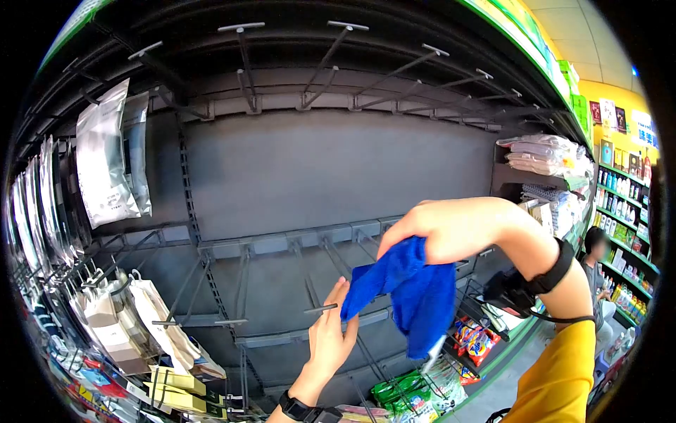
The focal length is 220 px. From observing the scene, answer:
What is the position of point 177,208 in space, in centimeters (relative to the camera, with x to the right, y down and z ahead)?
(-33.0, -0.8, 36.4)

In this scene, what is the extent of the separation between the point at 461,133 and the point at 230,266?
2.213 ft

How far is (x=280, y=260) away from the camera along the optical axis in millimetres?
448

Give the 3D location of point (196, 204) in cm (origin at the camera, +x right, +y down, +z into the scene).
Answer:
(-28.4, -1.7, 37.6)

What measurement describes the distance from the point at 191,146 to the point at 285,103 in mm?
200

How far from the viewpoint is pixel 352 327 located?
290 mm

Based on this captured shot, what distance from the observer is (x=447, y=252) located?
0.492 feet

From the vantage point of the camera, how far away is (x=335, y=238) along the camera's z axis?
0.45m

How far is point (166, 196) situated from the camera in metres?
0.35

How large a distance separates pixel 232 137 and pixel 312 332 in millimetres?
367

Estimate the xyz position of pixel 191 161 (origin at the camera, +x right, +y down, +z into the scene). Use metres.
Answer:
(-0.281, -0.100, 0.346)

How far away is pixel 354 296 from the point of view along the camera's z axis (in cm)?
19.6

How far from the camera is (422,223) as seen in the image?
166 mm

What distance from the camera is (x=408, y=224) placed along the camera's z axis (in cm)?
17.7

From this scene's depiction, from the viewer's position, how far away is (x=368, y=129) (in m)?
0.42

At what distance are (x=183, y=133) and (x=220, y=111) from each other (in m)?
0.09
